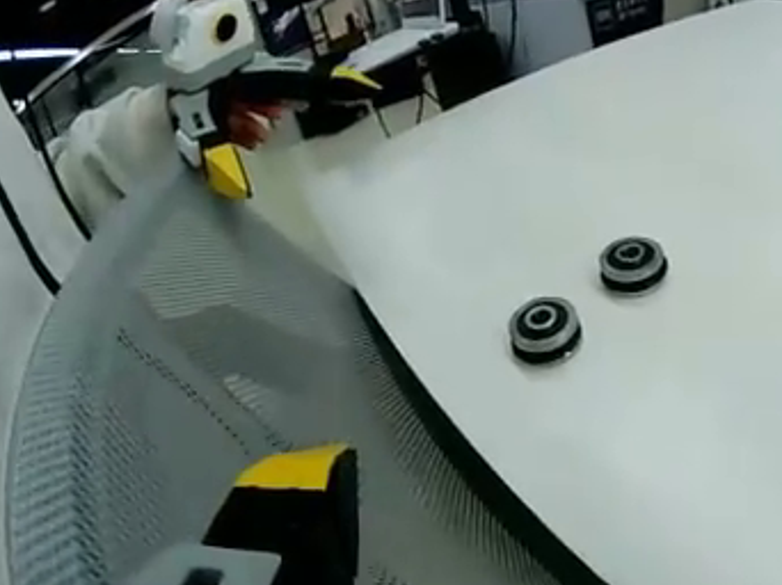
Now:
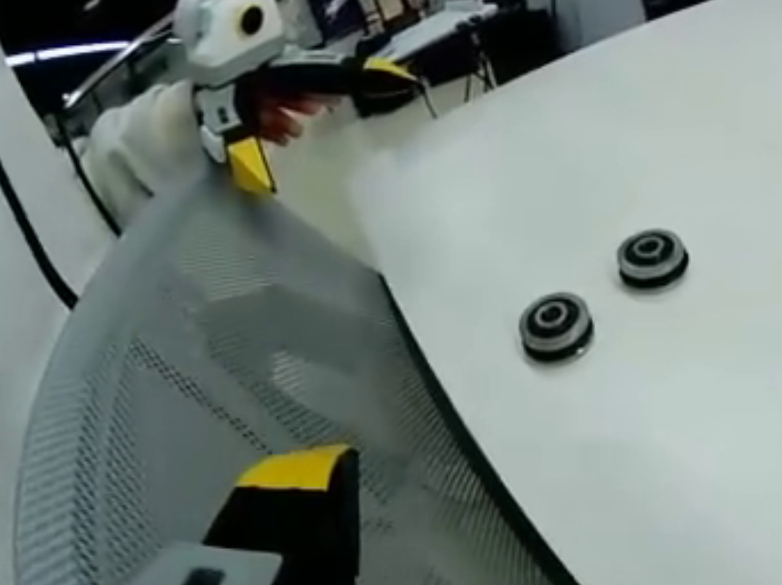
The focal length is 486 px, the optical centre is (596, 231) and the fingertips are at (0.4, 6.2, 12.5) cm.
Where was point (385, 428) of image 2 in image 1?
[373, 431]
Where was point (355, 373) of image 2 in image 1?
[339, 375]
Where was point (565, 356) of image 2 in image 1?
[554, 358]
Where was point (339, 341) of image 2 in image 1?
[320, 343]
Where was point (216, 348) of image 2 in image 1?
[195, 347]
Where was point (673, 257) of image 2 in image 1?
[653, 262]
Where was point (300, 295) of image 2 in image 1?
[276, 297]
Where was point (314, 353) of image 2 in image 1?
[298, 353]
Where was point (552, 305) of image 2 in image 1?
[541, 308]
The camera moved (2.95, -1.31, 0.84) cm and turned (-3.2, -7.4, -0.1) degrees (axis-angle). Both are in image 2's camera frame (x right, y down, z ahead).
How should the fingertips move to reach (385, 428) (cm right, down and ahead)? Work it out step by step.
In image 1: (373, 431)
Lens distortion: significant, but it mostly cancels in the depth
Without the rotation = (373, 431) rotated by (3.2, 7.4, 0.1) degrees = (448, 391)
Parallax in x = 448 − 385 = 63 px
Pixels from centre = 448 − 596 = -148 px
Depth = (focal length × move right − pixels from centre × move ahead) ÷ parallax = (486 × 2.95 − (-148) × 0.84) ÷ 63 = (1433.7 − (-124.32)) ÷ 63 = 1558.02 ÷ 63 = 24.7 cm
Right of the camera ≈ -12.3 cm
Down from the camera ≈ 11.5 cm
Offset = (right, down, depth) − fingertips = (-12.3, 11.5, 24.7) − (0.4, 6.2, 12.5) = (-12.7, 5.3, 12.2) cm
Between the fingers? no
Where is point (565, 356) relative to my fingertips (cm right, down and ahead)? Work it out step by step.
In image 1: (554, 358)
Lens distortion: small
Without the rotation = (554, 358) rotated by (3.2, 7.4, 0.1) degrees = (617, 329)
Parallax in x = 617 − 565 = 52 px
Pixels from centre = 617 − 596 = 21 px
Depth = (focal length × move right − pixels from centre × move ahead) ÷ parallax = (486 × 2.95 − 21 × 0.84) ÷ 52 = (1433.7 − 17.64) ÷ 52 = 1416.06 ÷ 52 = 27.2 cm
Right of the camera ≈ -1.8 cm
Down from the camera ≈ 7.2 cm
Offset = (right, down, depth) − fingertips = (-1.8, 7.2, 27.2) − (0.4, 6.2, 12.5) = (-2.2, 1.0, 14.7) cm
Between the fingers? no
